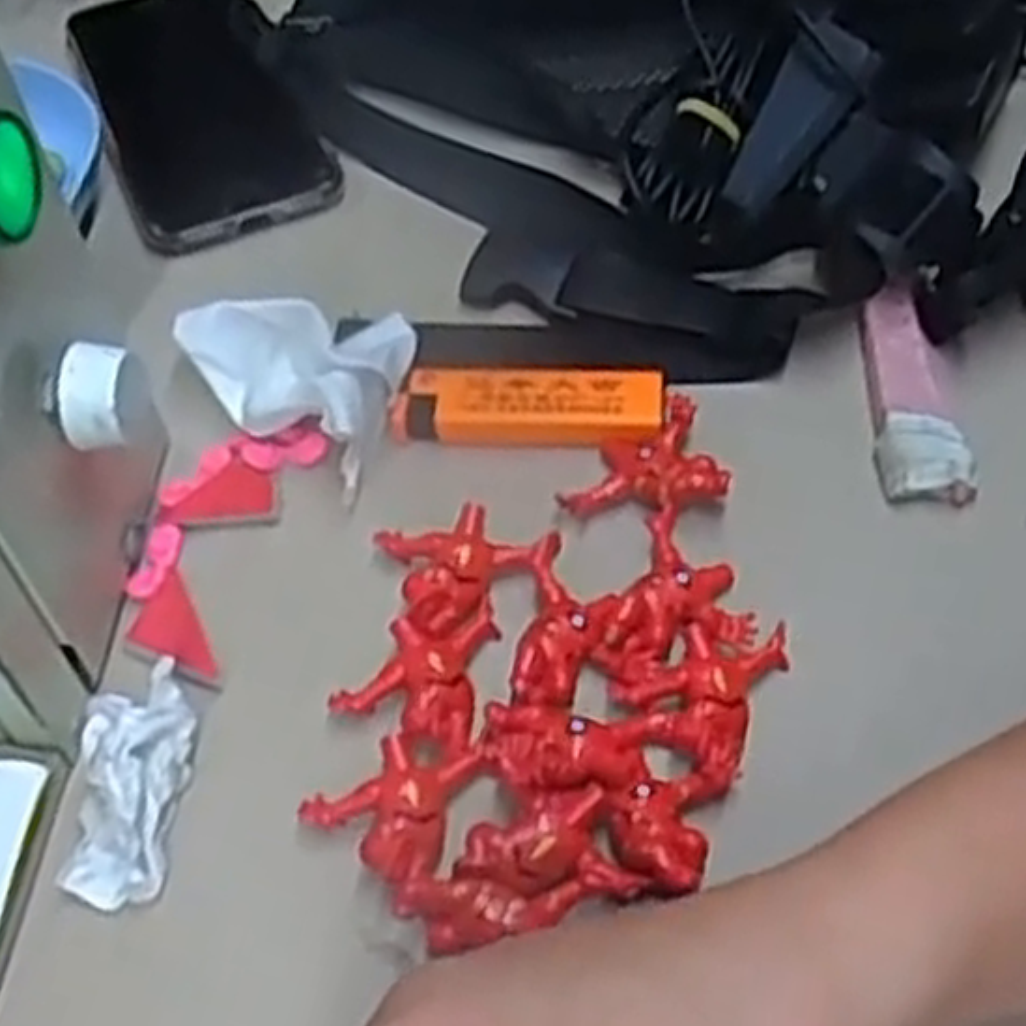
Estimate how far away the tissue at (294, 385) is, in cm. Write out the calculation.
Edges: (173, 337), (416, 337)
Actual size ~ 7.2 cm
Size in pixels = 416 - 173 = 243 px
Focal length ~ 1490 px
Distance = focal length * actual size / size in pixels = 1490 * 7.2 / 243 = 44.1 cm
